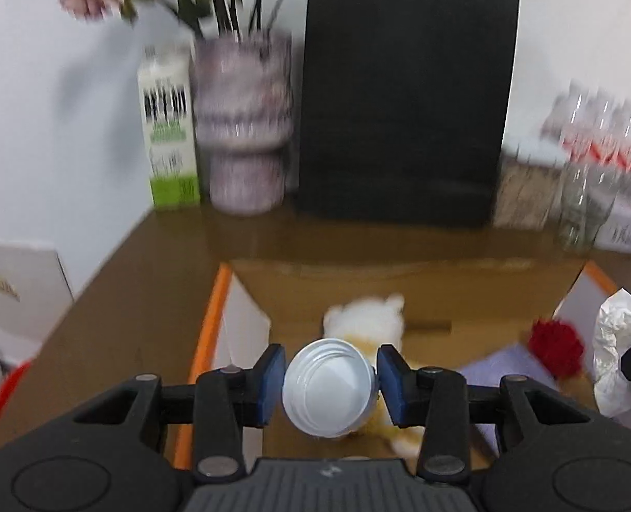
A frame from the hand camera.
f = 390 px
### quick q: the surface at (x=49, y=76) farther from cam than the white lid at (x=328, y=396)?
Yes.

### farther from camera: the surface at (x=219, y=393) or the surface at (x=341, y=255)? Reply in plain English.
The surface at (x=341, y=255), it's more distant.

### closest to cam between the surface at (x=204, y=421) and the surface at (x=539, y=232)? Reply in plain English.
The nearer one is the surface at (x=204, y=421).

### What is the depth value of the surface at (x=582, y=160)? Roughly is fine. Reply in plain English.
The surface at (x=582, y=160) sits about 47 cm away.

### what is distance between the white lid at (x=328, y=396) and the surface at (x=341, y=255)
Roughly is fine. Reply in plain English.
Approximately 31 cm.

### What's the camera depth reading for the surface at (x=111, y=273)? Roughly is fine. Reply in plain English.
40 cm or so.

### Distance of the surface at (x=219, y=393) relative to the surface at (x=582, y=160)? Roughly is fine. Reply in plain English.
approx 60 cm

